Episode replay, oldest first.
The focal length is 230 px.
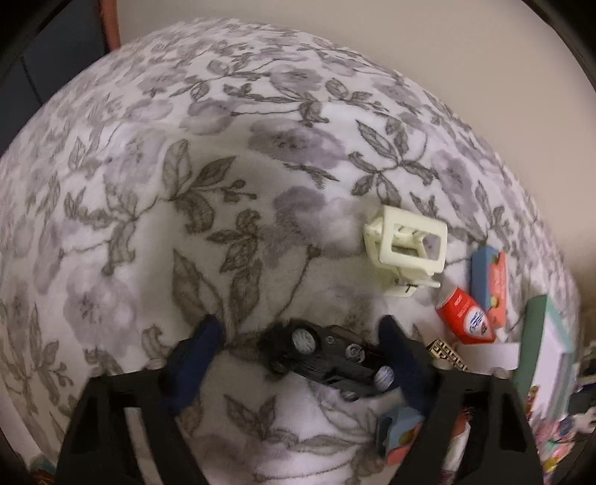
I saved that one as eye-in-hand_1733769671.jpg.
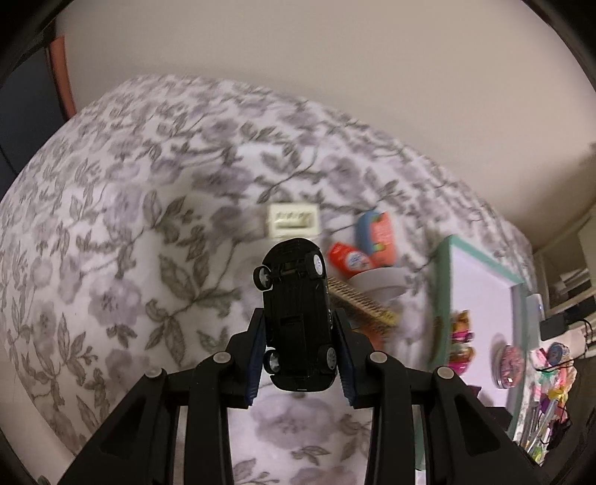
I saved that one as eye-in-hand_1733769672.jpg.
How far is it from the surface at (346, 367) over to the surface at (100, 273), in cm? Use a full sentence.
The surface at (346, 367) and the surface at (100, 273) sit about 25 centimetres from each other.
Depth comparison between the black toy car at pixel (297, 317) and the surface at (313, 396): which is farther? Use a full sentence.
Measured from the camera, the farther of the black toy car at pixel (297, 317) and the surface at (313, 396) is the surface at (313, 396).
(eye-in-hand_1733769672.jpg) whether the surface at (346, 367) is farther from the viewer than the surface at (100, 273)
no
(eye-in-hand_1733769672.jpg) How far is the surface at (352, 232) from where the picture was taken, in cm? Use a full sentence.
The surface at (352, 232) sits 26 centimetres from the camera.
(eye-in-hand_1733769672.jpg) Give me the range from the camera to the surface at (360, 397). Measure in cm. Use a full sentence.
From where the picture was taken, the surface at (360, 397) is about 6 centimetres away.
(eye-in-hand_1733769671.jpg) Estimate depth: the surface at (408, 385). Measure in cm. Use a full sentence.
The z-distance from the camera to the surface at (408, 385) is 7 centimetres.
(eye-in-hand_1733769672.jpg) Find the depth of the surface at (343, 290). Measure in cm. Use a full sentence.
The depth of the surface at (343, 290) is 20 centimetres.
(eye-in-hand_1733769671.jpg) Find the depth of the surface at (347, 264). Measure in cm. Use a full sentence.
The surface at (347, 264) appears at a camera distance of 14 centimetres.
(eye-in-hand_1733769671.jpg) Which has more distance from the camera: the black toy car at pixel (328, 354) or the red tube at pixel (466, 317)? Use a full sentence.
Between the red tube at pixel (466, 317) and the black toy car at pixel (328, 354), the one lying at greater depth is the red tube.
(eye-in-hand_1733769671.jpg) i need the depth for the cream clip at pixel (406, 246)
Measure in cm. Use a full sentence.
Measured from the camera, the cream clip at pixel (406, 246) is 15 centimetres away.
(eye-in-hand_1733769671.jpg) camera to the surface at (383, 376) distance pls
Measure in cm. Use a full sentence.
The surface at (383, 376) has a depth from the camera of 9 centimetres.
